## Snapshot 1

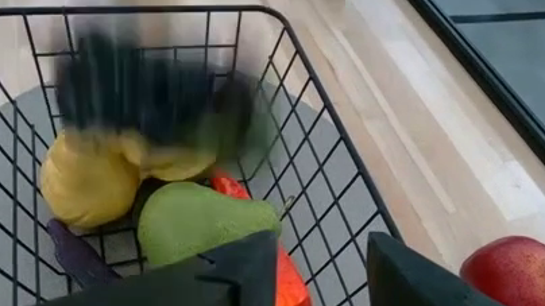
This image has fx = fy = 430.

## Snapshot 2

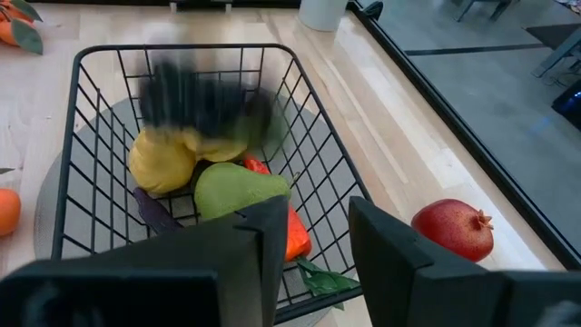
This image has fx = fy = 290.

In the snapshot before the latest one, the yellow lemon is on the left.
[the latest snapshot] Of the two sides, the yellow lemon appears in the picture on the left.
